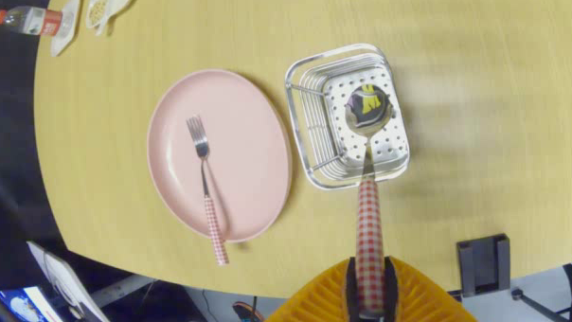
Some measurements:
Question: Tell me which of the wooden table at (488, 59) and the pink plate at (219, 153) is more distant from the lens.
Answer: pink plate

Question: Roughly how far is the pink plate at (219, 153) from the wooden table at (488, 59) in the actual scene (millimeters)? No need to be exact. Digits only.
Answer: 313

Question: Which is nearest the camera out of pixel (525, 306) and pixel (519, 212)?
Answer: pixel (519, 212)

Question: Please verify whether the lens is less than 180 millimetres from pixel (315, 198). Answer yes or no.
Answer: no

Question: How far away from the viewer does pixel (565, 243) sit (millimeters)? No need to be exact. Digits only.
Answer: 216

